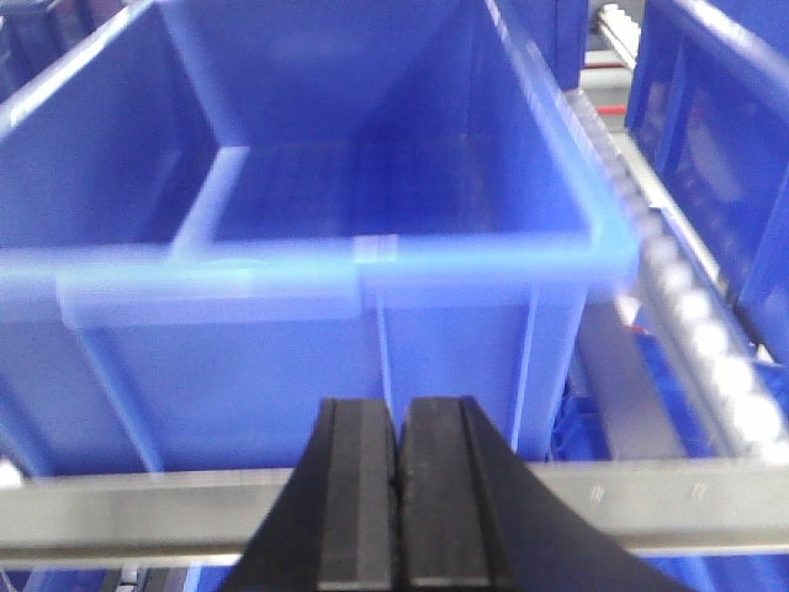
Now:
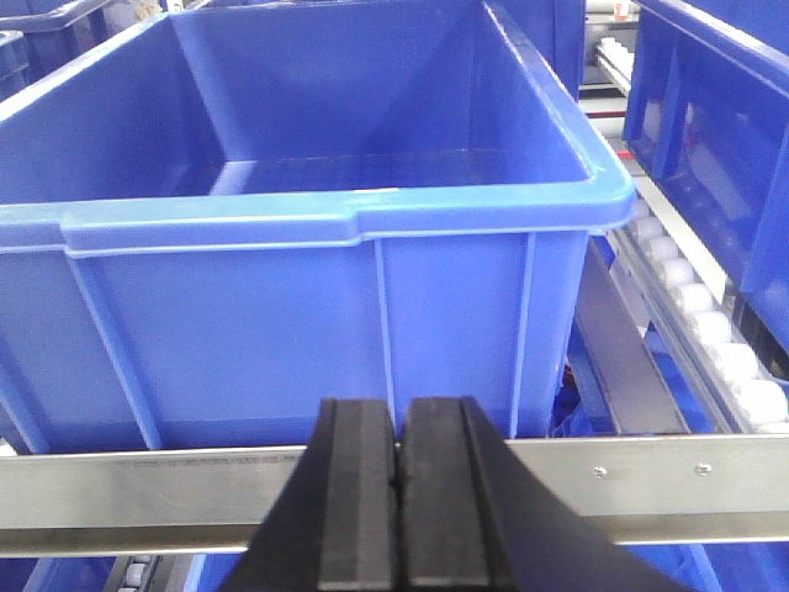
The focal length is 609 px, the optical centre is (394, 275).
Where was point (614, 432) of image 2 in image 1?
[612, 454]
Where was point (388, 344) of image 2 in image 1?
[389, 383]
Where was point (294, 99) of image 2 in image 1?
[287, 86]
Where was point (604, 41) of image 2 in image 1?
[607, 8]
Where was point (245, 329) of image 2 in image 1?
[245, 370]
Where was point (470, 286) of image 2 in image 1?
[471, 331]
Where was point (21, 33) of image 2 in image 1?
[3, 19]
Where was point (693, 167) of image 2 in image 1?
[696, 160]
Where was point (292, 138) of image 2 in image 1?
[287, 126]
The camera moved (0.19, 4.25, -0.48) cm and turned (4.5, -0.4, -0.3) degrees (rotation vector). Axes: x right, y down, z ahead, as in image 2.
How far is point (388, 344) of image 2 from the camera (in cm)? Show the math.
In image 1: (389, 383)
Lens distortion: small
Without the rotation = (389, 383) rotated by (-4.5, 0.4, 0.3) degrees = (393, 433)
Parallax in y = 433 - 344 = 89 px
Pixels from centre = 433 - 275 = 158 px
Depth = (focal length · move down - pixels from centre · move ahead) / parallax = (609 · 4.25 - 158 · (-0.48)) / 89 = (2588.25 - (-75.84)) / 89 = 2664.09 / 89 = 29.9 cm
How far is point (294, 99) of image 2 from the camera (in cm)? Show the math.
In image 1: (287, 86)
Lens distortion: small
Without the rotation = (287, 86) rotated by (-4.5, 0.4, 0.3) degrees = (294, 137)
Parallax in y = 137 - 99 = 38 px
Pixels from centre = 137 - 275 = -138 px
Depth = (focal length · move down - pixels from centre · move ahead) / parallax = (609 · 4.25 - (-138) · (-0.48)) / 38 = (2588.25 - 66.24) / 38 = 2522.01 / 38 = 66.4 cm
